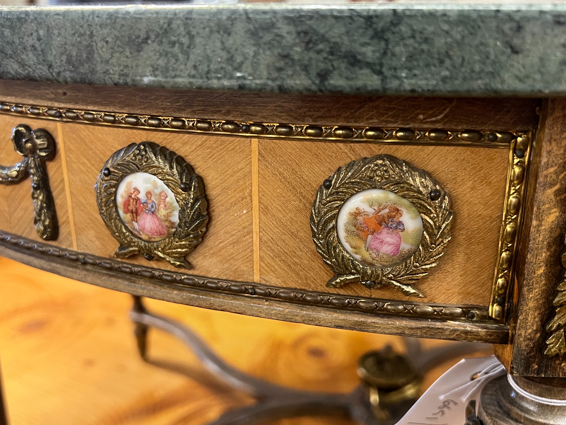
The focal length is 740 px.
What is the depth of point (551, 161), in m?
0.276
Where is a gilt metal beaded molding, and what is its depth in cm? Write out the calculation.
Location: (510, 225)
Endpoints: (498, 319), (523, 133)
Apparent size = √((523 - 498)² + (319 - 133)²) = 188 px
True size ≈ 7.4 cm
Distance = focal length × true size / apparent size = 740 × 7.4 / 188 = 29.1 cm
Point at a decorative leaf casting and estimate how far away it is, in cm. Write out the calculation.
Location: (395, 184)
Endpoints: (310, 220), (450, 221)
Apparent size = √((450 - 310)² + (221 - 220)²) = 140 px
True size ≈ 5.7 cm
Distance = focal length × true size / apparent size = 740 × 5.7 / 140 = 30.1 cm
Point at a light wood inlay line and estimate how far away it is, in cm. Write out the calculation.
Location: (255, 207)
Endpoints: (253, 139), (256, 281)
Apparent size = √((256 - 253)² + (281 - 139)²) = 142 px
True size ≈ 6.0 cm
Distance = focal length × true size / apparent size = 740 × 6.0 / 142 = 31.3 cm
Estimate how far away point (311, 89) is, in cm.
25.9
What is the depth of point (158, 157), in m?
0.318
